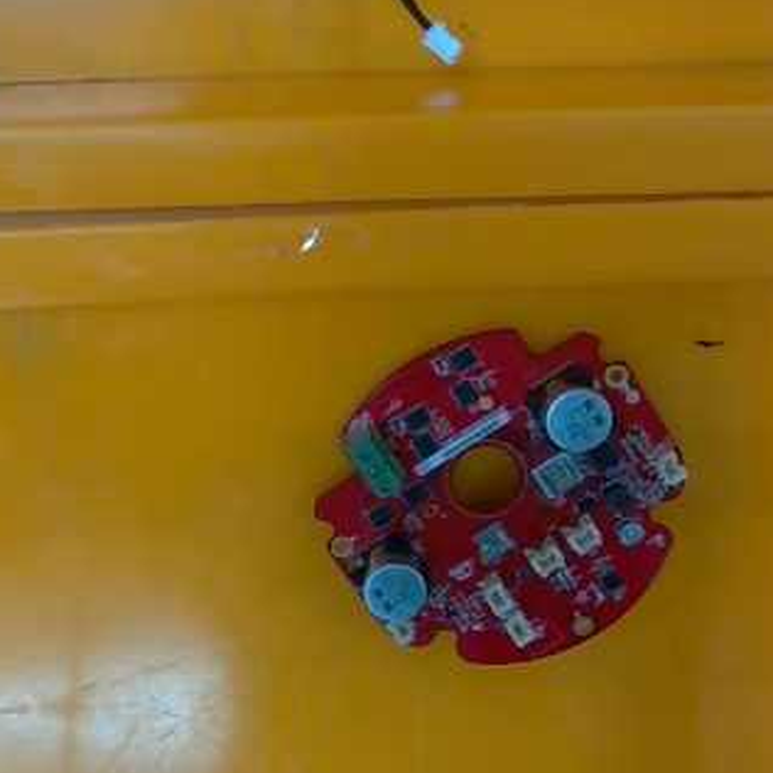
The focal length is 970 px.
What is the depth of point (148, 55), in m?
0.223
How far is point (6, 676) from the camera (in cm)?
28.0
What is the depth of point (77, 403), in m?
0.251
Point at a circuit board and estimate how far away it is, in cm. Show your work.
Position in the image: (592, 460)
Opposite edges: (358, 594), (648, 401)
Apparent size = √((648 − 358)² + (594 − 401)²) = 348 px
Actual size ≈ 8.9 cm
Distance from the camera = focal length × actual size / apparent size = 970 × 8.9 / 348 = 24.8 cm
